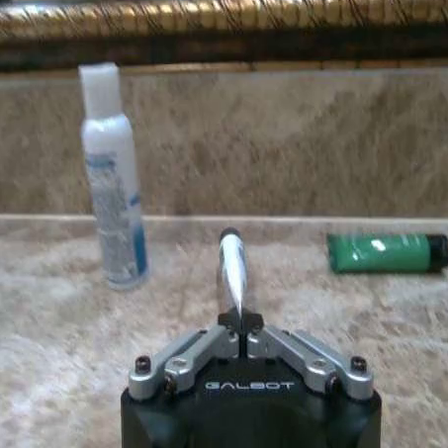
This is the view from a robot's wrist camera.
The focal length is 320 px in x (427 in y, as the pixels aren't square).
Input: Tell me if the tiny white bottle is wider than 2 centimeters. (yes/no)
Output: yes
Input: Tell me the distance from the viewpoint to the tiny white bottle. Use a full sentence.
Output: Measured from the camera, the tiny white bottle is 25.0 centimeters away.
